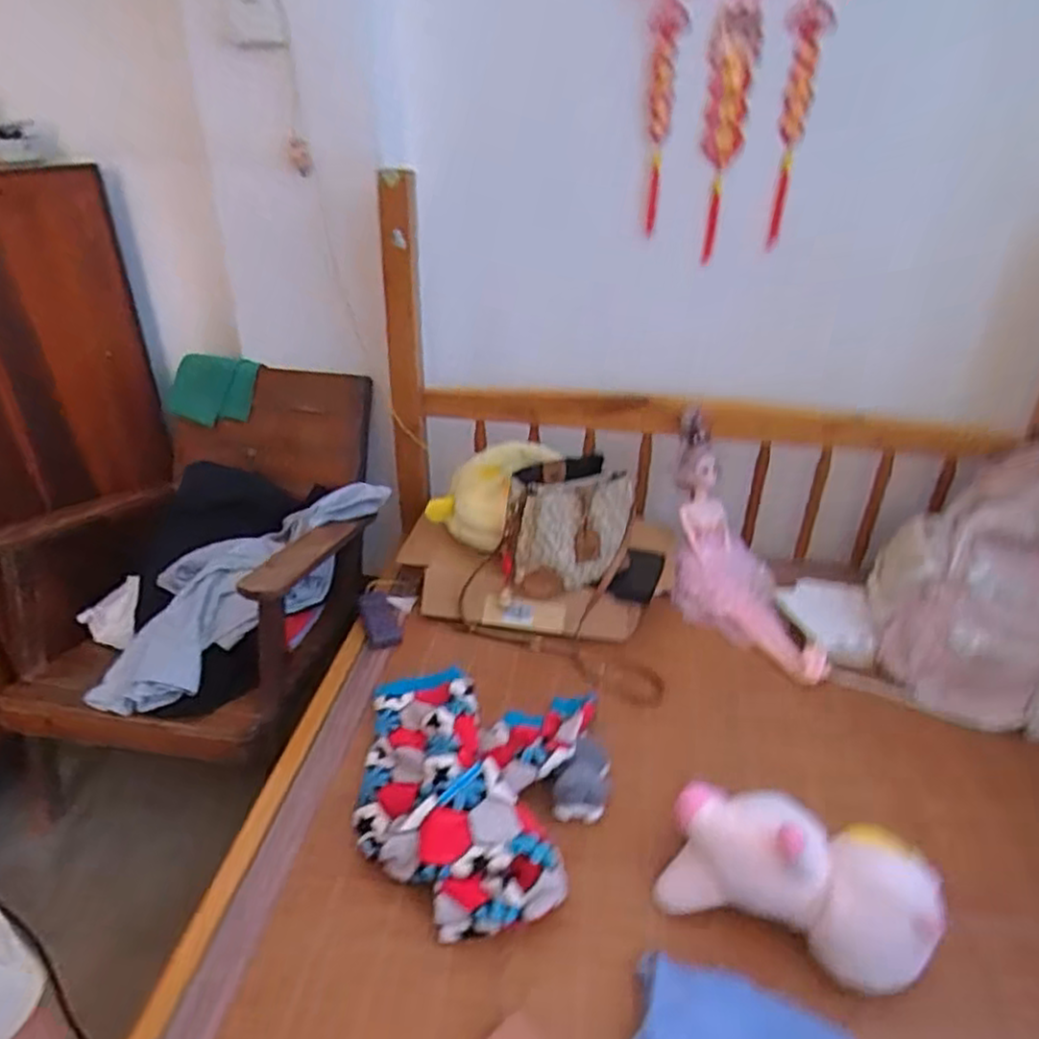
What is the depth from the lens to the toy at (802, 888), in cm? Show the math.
Opposite edges: (675, 816), (945, 929)
True span across the view: about 31.9 cm
Span in the image = sqrt((945 - 675)^2 + (929 - 816)^2) = 293 px
Focal length: about 720 px
Depth = focal length * true span / span in the image = 720 * 31.9 / 293 = 78.4 cm
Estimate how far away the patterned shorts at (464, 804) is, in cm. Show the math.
Opposite edges: (453, 667), (453, 943)
True span across the view: about 35.9 cm
Span in the image = 943 - 667 = 276 px
Depth = focal length * true span / span in the image = 720 * 35.9 / 276 = 93.7 cm
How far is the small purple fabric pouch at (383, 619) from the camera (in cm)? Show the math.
Opposite edges: (372, 590), (387, 648)
True span across the view: about 10.4 cm
Span in the image = sqrt((387 - 372)^2 + (648 - 590)^2) = 60 px
Depth = focal length * true span / span in the image = 720 * 10.4 / 60 = 124.8 cm
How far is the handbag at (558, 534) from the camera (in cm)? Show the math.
Opposite edges: (566, 458), (566, 592)
True span across the view: about 22.6 cm
Span in the image = 592 - 458 = 134 px
Depth = focal length * true span / span in the image = 720 * 22.6 / 134 = 121.4 cm
